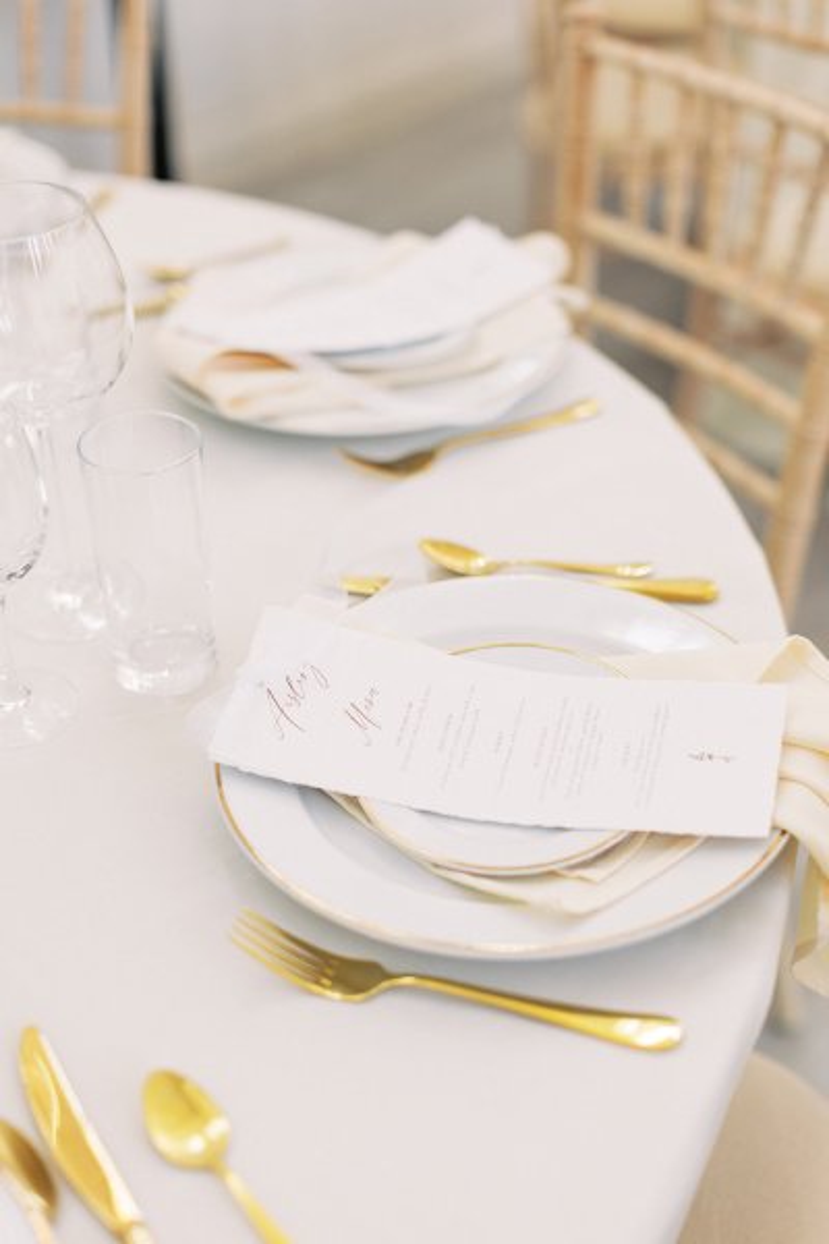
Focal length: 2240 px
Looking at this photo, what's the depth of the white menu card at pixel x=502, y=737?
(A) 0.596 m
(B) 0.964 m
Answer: B
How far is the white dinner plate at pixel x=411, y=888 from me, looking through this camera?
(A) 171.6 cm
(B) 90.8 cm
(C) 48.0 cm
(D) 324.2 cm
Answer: B
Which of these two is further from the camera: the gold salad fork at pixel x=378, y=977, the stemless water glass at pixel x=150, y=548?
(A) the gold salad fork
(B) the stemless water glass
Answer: B
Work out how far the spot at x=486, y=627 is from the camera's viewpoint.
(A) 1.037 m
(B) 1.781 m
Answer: A
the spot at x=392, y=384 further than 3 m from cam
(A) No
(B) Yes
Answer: A
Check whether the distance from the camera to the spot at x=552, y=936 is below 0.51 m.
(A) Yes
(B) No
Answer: B
